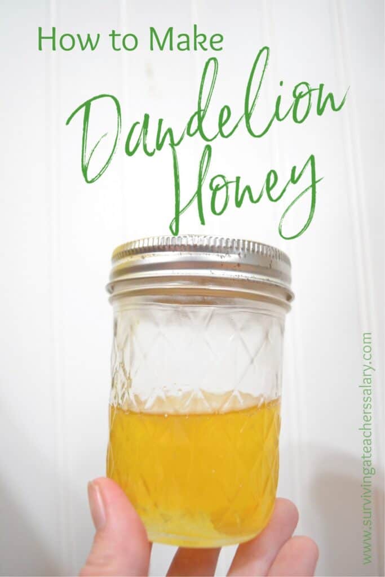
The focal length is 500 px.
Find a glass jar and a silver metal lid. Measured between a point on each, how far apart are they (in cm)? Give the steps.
Glass jar: pixel (197, 385), depth ≈ 20.4 cm
Silver metal lid: pixel (200, 262), depth ≈ 19.6 cm
Difference across the image ≈ 4.9 cm
Depth difference = 20.4 - 19.6 = 0.8 cm
Straight-line distance = √(difference across the image² + depth difference²) = √(4.9² + 0.8²) = 5.0 cm
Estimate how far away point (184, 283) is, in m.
0.20
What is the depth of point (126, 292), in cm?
21.1
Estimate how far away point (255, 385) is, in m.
0.21
